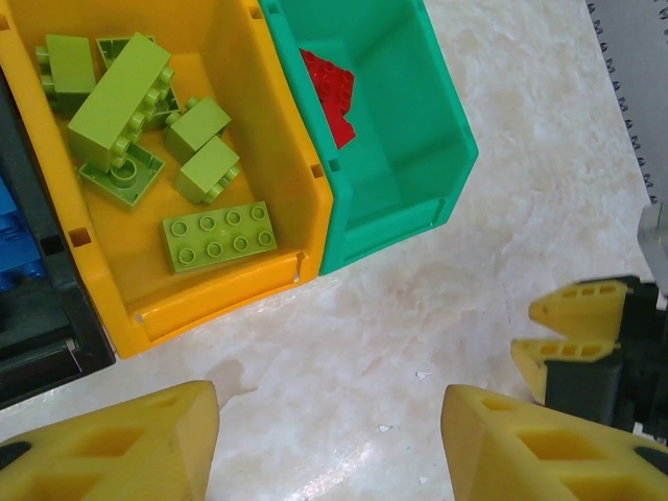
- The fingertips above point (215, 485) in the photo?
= yes
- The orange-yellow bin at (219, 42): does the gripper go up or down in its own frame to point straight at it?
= up
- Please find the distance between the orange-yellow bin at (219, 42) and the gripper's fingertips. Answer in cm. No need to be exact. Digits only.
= 23
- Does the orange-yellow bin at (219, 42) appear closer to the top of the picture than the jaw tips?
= yes
